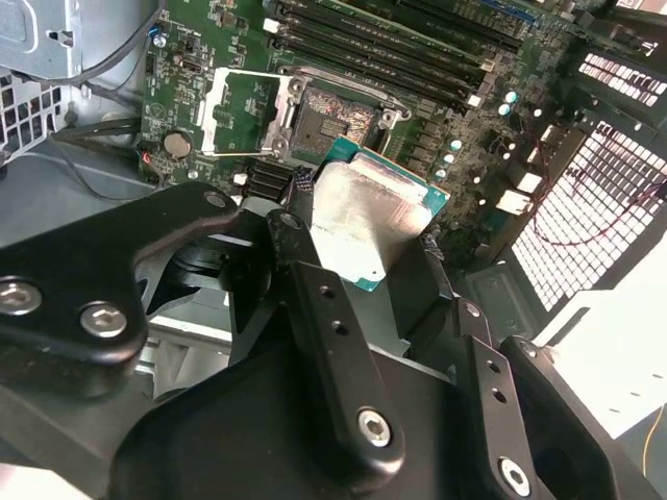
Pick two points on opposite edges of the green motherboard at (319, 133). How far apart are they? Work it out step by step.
Real size ≈ 30.5 cm
Edges: (142, 133), (540, 133)
Size in the image = 540 - 142 = 398 px
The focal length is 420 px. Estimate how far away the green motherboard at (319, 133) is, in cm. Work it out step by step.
Distance = focal length * real size / size in the image = 420 * 30.5 / 398 = 32.2 cm
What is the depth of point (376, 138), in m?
0.320
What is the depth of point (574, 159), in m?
0.286
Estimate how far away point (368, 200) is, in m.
0.140
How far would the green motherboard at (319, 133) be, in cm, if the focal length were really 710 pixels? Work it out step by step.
Distance = focal length * real size / size in the image = 710 * 30.5 / 398 = 54.4 cm
